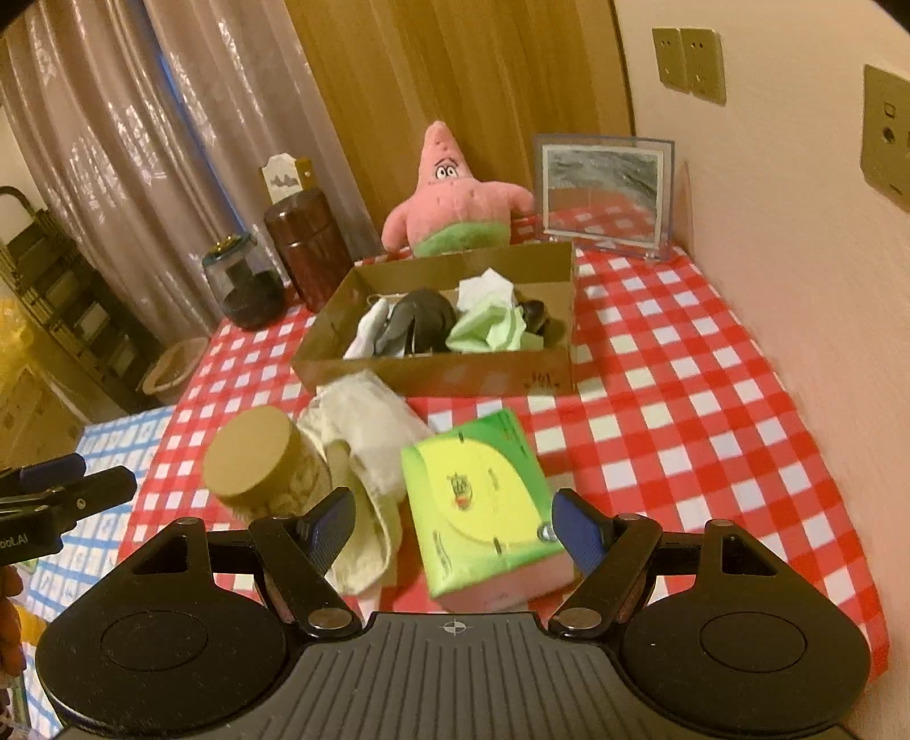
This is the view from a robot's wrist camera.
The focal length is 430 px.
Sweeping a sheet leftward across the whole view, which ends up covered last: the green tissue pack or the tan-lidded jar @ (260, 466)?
the tan-lidded jar
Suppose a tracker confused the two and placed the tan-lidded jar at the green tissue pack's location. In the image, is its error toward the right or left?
right
